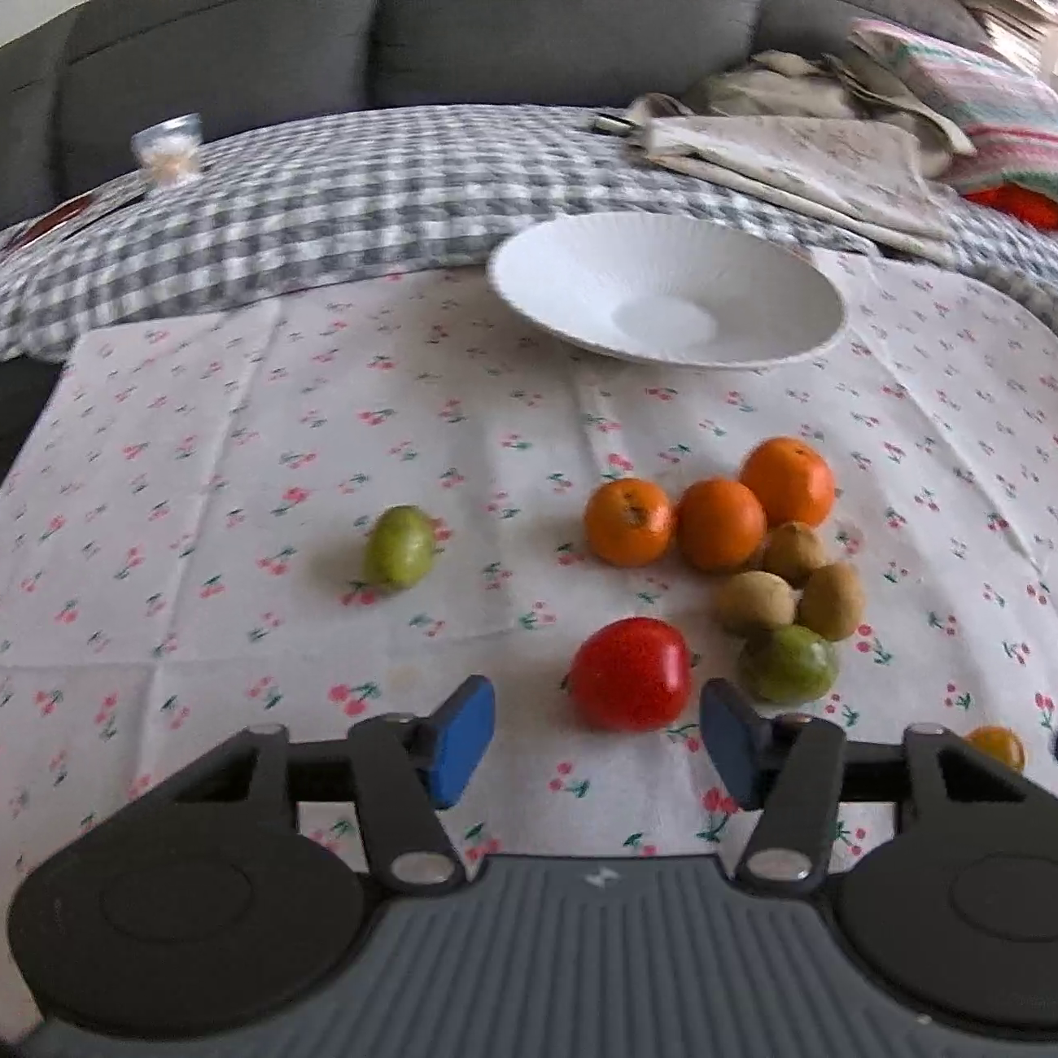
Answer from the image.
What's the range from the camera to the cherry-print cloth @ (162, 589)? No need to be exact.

21 centimetres

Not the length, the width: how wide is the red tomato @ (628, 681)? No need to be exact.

4 centimetres

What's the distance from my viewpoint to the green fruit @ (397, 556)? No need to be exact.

21 centimetres

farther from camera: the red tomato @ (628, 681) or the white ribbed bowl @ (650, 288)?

The white ribbed bowl

